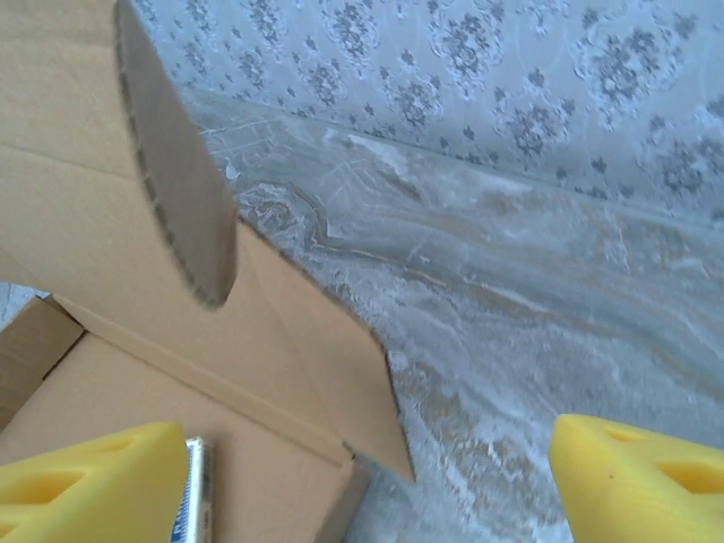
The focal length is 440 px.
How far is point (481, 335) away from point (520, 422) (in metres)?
0.062

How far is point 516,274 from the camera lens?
32.4 cm

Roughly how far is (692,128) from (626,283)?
11.1cm

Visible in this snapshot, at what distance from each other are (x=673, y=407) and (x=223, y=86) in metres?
0.608

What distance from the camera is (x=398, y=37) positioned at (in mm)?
377

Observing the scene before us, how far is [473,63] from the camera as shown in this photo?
353 mm

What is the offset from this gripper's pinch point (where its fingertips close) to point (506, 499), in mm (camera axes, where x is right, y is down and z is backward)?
(77, 89, -146)

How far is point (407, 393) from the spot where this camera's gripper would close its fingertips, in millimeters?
201

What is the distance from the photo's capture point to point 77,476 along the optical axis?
0.071m

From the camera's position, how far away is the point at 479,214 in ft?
1.204

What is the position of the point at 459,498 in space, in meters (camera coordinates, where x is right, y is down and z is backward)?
(0.054, 0.126, -0.244)

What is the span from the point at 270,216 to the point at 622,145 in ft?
0.980

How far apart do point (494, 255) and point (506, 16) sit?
0.171m

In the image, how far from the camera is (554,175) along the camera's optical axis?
1.262 ft

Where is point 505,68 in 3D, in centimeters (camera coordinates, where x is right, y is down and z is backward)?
(10.9, -15.7, -33.9)

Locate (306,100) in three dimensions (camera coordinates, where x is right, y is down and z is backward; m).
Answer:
(-0.067, -0.202, -0.517)

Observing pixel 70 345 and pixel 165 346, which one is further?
pixel 70 345

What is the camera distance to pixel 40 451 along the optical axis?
0.315 meters

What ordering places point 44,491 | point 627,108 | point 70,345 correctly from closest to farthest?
point 44,491 → point 627,108 → point 70,345

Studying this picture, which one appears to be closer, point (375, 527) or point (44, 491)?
point (44, 491)

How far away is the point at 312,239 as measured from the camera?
388mm

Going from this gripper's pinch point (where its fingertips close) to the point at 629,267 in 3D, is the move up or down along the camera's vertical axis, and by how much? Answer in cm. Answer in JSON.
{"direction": "up", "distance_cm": 3.9}

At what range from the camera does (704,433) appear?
0.782 feet

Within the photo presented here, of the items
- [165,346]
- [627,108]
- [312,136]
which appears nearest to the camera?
[165,346]

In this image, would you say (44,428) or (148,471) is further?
(44,428)

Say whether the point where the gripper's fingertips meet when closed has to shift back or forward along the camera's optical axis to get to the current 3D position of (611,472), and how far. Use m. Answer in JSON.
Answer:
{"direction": "back", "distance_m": 0.021}

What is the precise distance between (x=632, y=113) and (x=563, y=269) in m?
0.118
